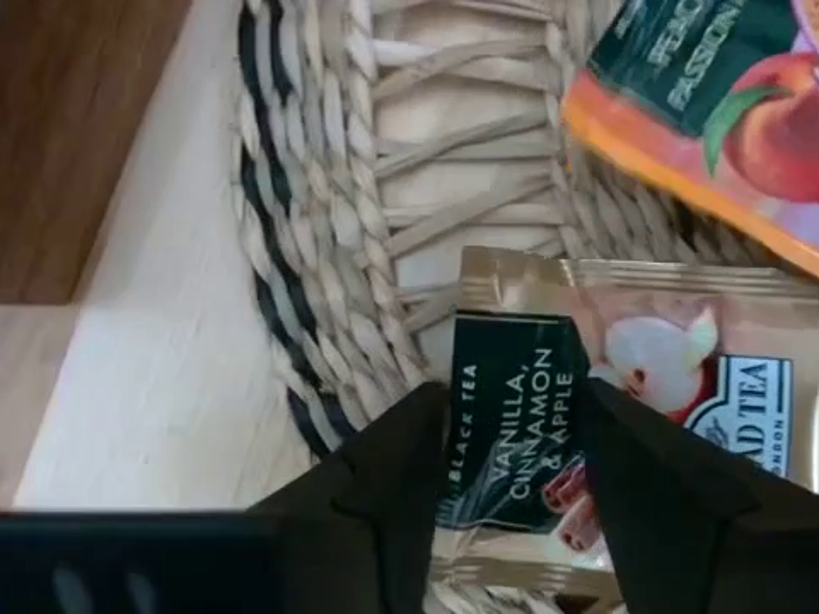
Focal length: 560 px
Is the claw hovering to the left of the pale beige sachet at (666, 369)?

Yes

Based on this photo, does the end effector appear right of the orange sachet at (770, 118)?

No

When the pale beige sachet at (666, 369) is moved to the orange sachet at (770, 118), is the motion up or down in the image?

Up

